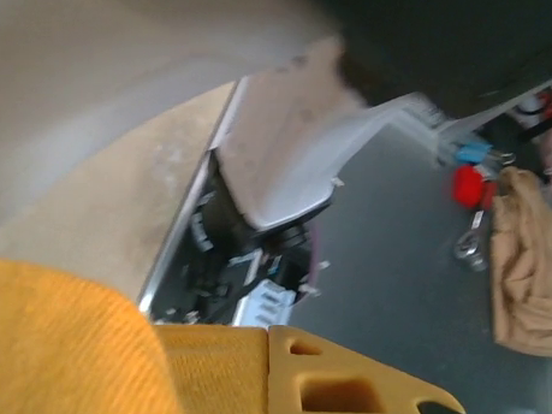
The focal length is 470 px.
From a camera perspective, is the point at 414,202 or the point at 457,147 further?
the point at 457,147

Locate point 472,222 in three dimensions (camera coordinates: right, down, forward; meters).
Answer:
(0.259, 0.019, 0.629)

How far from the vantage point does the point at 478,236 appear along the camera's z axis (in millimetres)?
614

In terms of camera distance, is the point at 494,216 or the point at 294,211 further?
the point at 494,216

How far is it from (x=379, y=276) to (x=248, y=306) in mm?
165

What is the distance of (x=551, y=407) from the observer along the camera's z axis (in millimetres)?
577

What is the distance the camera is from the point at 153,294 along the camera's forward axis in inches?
15.20

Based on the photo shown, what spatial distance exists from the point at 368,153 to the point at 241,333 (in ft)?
1.71

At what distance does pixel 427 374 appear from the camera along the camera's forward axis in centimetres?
50.4

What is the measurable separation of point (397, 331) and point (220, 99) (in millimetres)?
309

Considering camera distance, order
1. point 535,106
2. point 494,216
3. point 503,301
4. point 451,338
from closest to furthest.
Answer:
point 451,338, point 503,301, point 494,216, point 535,106

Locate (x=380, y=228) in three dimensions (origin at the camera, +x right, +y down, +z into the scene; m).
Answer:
(0.120, 0.023, 0.546)

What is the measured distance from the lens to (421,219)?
0.58 metres

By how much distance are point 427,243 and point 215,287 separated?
284 millimetres

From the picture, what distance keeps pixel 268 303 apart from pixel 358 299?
0.11 m

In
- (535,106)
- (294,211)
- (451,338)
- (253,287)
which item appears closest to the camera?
(294,211)

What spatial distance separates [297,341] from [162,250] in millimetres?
335

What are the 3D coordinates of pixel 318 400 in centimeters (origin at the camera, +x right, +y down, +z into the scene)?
(0.6, 3.0, 7.5)

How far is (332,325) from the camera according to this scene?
473mm

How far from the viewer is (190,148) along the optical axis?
0.46 metres

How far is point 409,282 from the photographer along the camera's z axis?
537mm

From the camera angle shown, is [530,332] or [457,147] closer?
[530,332]

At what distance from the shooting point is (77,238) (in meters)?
0.38
